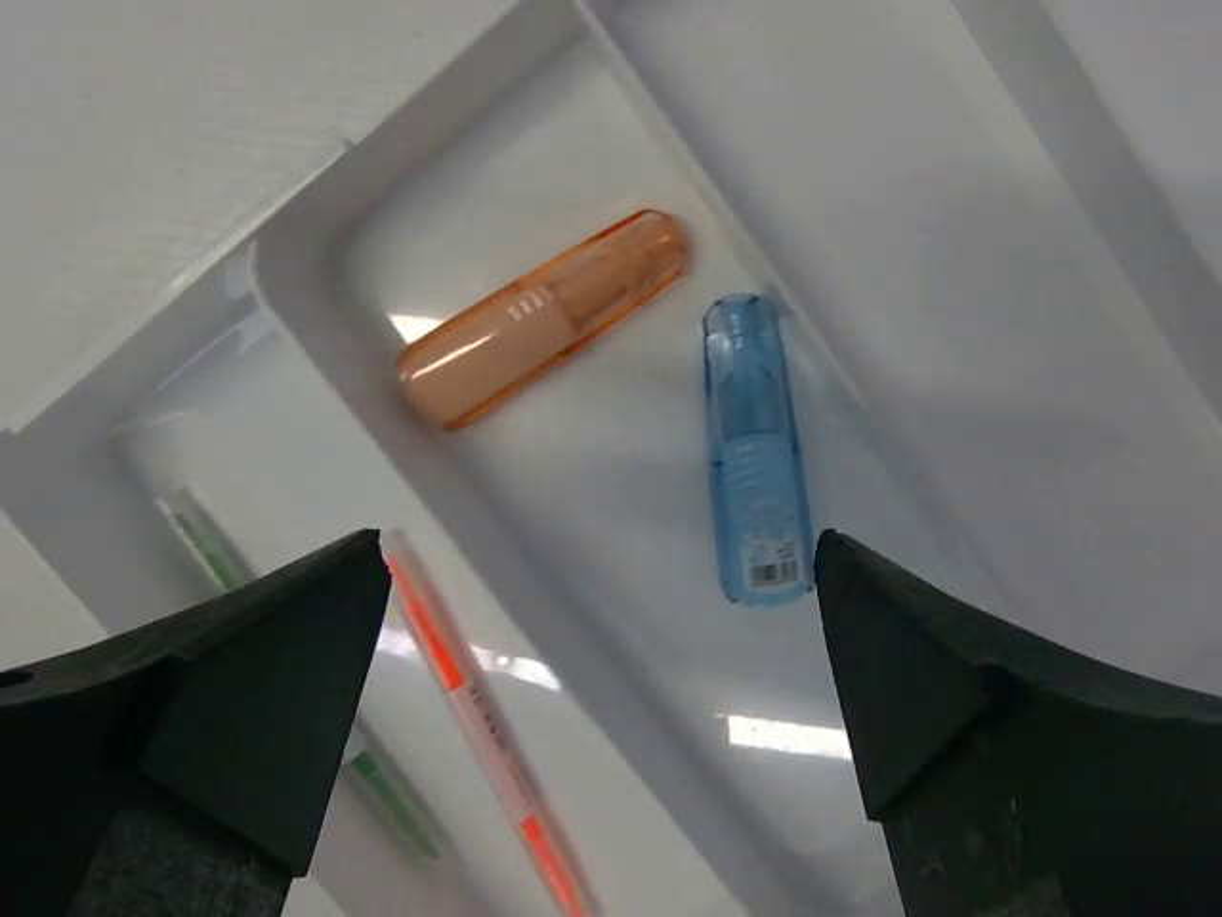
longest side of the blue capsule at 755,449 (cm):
9
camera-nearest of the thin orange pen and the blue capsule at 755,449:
blue capsule
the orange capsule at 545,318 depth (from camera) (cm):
20
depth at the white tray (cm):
20
